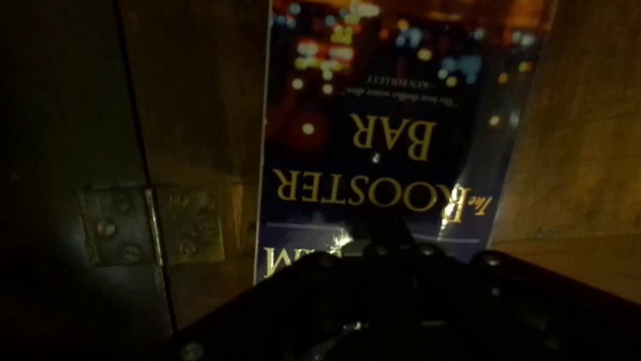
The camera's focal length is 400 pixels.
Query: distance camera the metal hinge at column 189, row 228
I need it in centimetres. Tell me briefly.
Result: Maybe 19.4 centimeters.
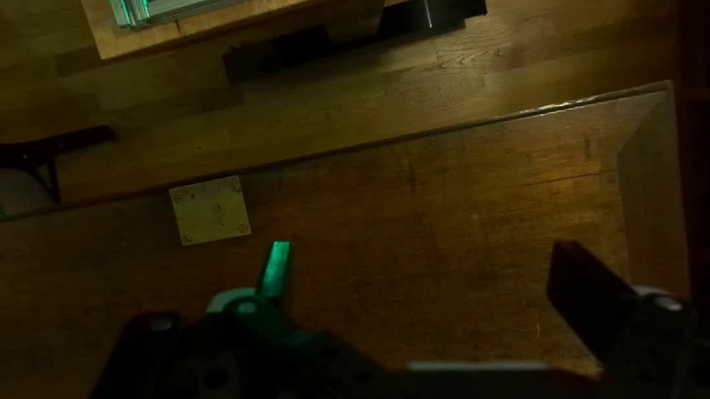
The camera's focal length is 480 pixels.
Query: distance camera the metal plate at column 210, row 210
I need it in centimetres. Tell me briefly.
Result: Maybe 52.4 centimeters.
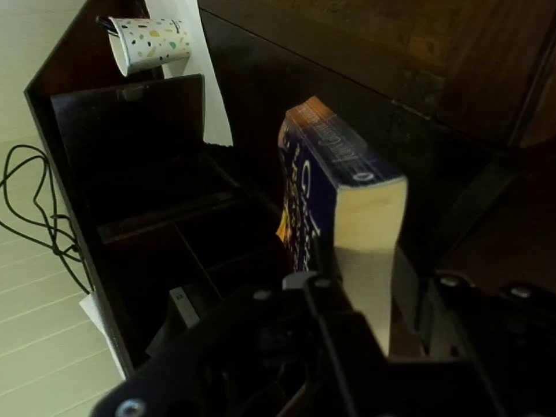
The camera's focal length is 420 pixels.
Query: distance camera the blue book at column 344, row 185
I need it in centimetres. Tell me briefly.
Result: Maybe 14.8 centimeters.
